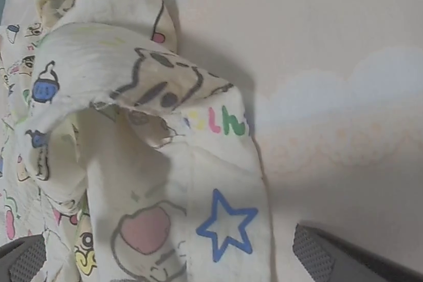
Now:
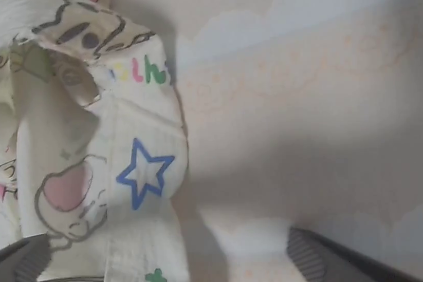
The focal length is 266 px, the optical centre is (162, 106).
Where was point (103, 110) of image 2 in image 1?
[175, 154]
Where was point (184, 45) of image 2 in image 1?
[263, 102]
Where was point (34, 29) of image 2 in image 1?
[111, 94]
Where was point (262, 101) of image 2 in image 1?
[340, 172]
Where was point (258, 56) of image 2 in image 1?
[339, 123]
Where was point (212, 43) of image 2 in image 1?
[290, 103]
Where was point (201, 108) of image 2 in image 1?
[274, 170]
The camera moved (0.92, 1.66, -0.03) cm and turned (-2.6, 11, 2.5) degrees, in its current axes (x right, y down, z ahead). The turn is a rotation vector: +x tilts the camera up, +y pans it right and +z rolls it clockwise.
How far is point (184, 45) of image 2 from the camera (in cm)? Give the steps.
Match in image 1: (263, 102)
Lens distortion: small
With the camera's turn undone = (263, 102) rotated by (2.6, -11, -2.5) degrees = (208, 87)
Shift in y = 87 - 45 = 42 px
Pixels from centre = 87 - 106 = -19 px
Depth = (focal length * move down - pixels from centre * move ahead) / shift = (266 * 1.66 - (-19) * (-0.03)) / 42 = (441.56 - 0.57) / 42 = 440.99 / 42 = 10.5 cm
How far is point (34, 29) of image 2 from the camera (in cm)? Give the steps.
Match in image 1: (111, 94)
Lens distortion: too large to triangulate
Estimated depth: about 7.9 cm
